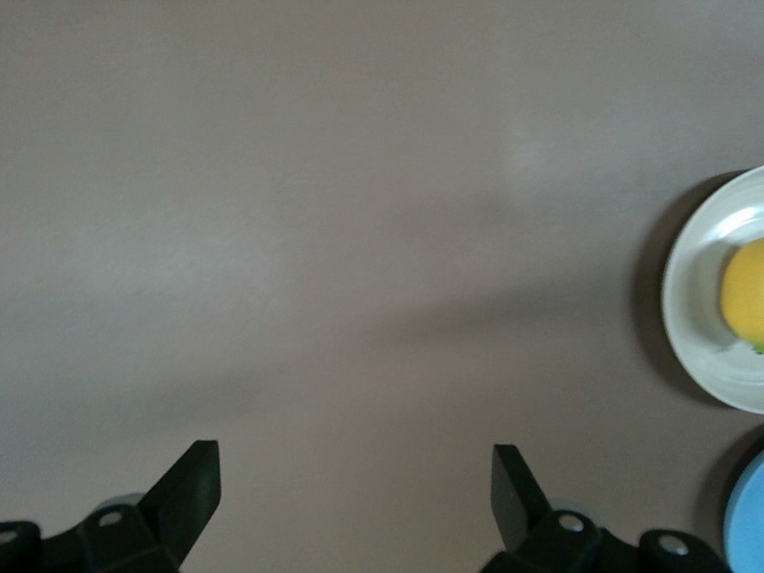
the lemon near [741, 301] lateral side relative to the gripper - Right.
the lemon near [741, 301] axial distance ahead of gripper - 0.173 m.
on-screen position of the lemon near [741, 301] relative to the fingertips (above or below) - Above.
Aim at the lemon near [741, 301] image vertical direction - Up.
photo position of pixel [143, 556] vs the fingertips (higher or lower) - Lower.
